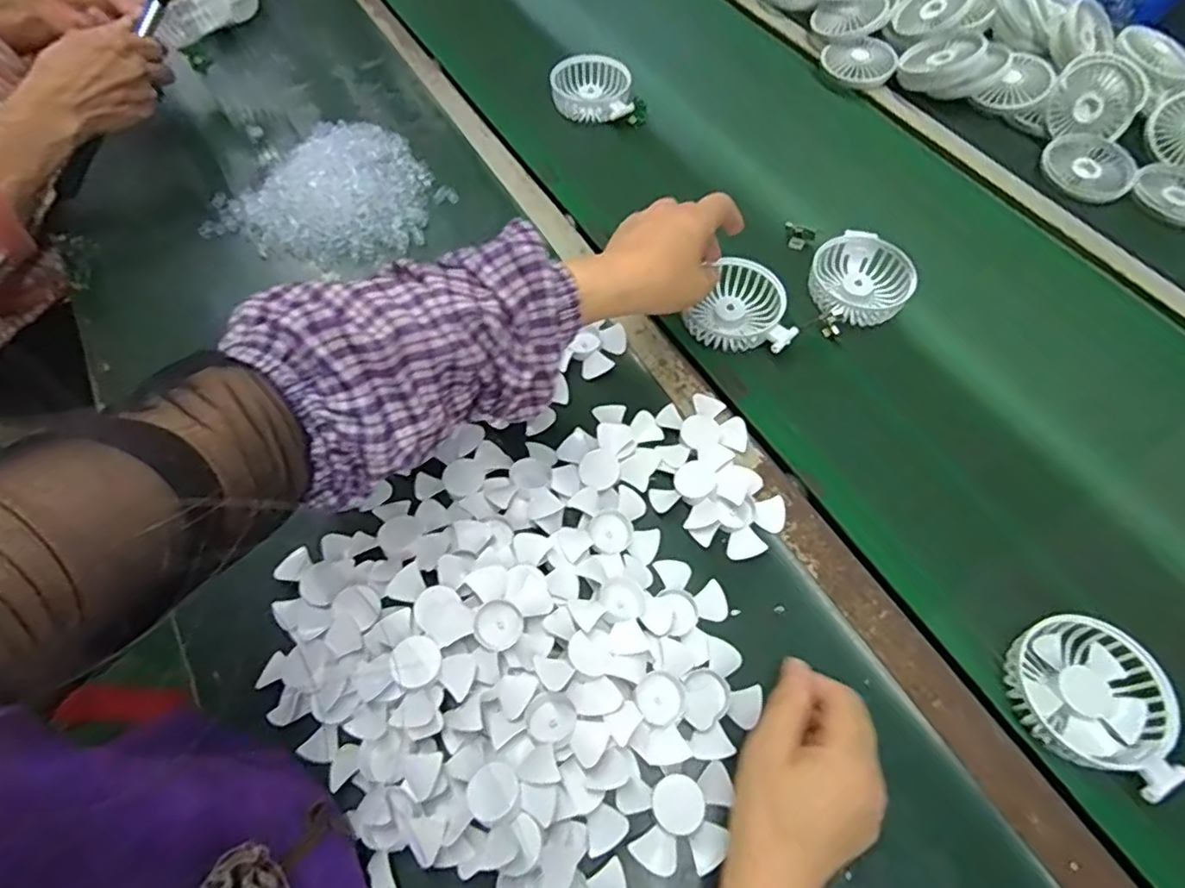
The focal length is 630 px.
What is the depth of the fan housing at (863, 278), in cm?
60.0
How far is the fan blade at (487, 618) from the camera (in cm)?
41.7
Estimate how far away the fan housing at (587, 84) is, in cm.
75.4
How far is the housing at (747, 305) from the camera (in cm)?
58.1
